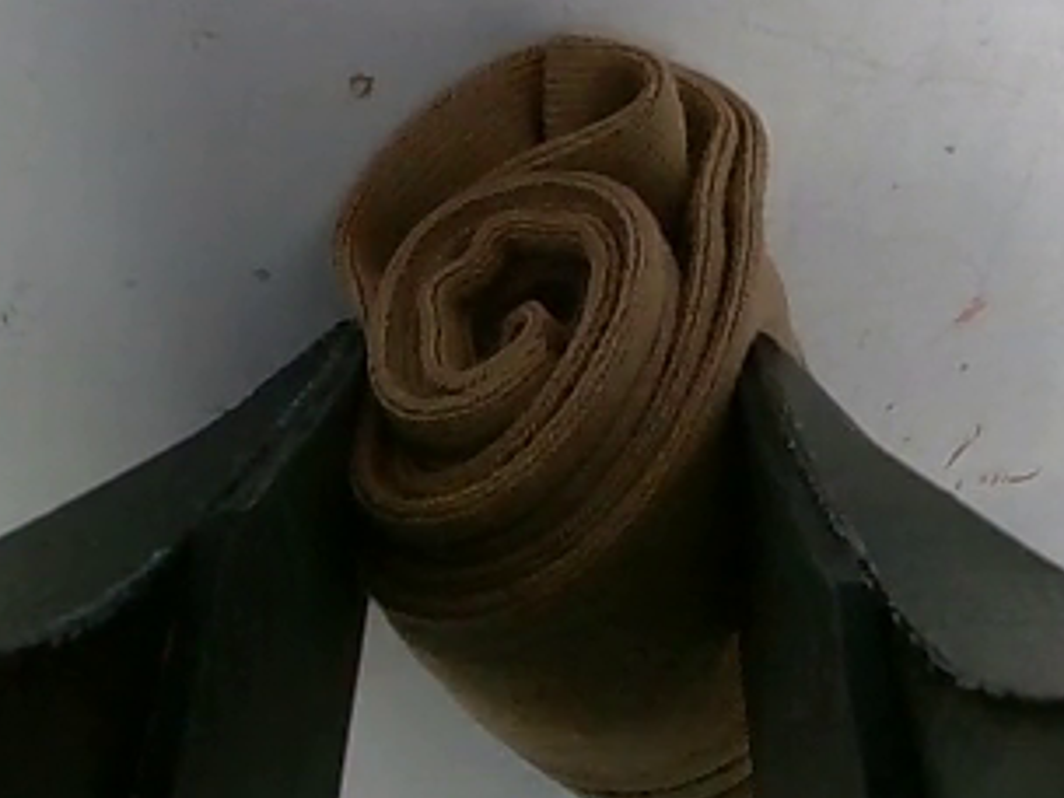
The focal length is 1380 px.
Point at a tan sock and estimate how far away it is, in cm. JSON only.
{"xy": [547, 362], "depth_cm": 13.0}
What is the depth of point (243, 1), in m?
0.130
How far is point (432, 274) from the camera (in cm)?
13.7
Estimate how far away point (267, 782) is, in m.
0.098
